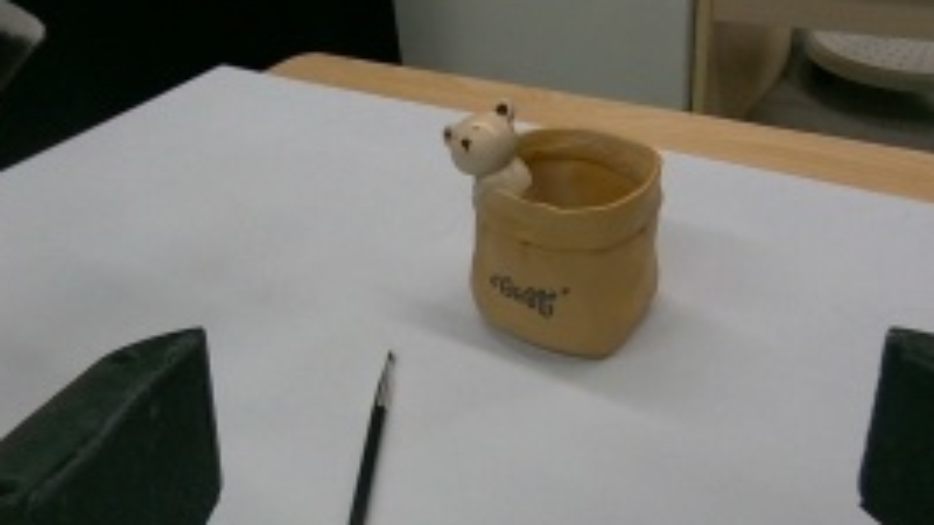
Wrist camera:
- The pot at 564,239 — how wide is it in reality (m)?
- 0.07 metres.
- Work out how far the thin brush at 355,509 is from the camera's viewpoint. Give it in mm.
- 279 millimetres.
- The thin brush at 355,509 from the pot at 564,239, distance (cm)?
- 13 centimetres.
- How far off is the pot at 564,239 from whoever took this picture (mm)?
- 293 millimetres.
